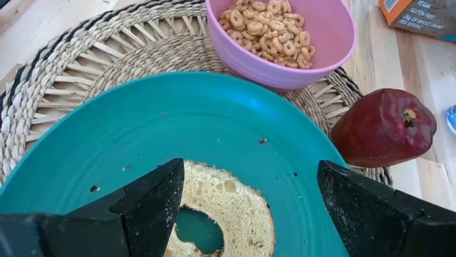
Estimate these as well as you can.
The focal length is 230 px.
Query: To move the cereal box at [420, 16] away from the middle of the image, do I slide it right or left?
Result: right
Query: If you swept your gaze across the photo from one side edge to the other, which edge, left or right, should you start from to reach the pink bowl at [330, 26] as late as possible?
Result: left
